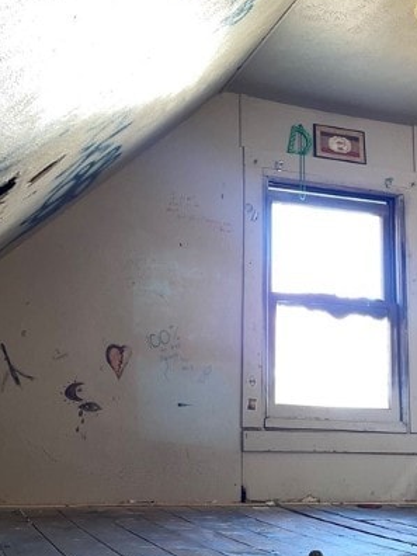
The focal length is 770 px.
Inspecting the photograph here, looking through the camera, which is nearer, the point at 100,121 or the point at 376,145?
the point at 100,121

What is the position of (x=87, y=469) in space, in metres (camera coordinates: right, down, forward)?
(-0.60, 0.96, 3.88)

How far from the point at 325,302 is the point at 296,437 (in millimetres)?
825

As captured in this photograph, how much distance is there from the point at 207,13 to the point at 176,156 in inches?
92.1

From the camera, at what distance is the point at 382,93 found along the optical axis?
446 centimetres

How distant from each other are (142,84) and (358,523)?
204 centimetres

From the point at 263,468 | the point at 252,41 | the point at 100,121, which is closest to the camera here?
the point at 100,121

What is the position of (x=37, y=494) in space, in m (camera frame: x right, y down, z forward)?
(-0.83, 1.06, 3.79)

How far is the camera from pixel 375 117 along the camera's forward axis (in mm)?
4772

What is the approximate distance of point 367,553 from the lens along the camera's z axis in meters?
2.39

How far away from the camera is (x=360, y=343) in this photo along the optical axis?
15.0 feet

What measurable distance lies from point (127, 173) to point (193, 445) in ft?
4.95

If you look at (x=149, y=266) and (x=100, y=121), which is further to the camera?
(x=149, y=266)

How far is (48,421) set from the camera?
3.88m

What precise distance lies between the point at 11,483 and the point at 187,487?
0.88 metres

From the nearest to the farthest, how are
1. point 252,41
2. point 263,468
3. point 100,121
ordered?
point 100,121 → point 252,41 → point 263,468

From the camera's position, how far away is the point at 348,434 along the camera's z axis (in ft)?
14.2

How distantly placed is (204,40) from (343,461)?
269 centimetres

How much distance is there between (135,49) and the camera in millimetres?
1811

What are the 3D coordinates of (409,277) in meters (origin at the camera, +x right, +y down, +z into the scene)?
(1.23, 0.00, 4.64)

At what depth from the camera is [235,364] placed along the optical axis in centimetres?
423

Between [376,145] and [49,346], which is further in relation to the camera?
[376,145]

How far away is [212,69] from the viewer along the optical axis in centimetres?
328
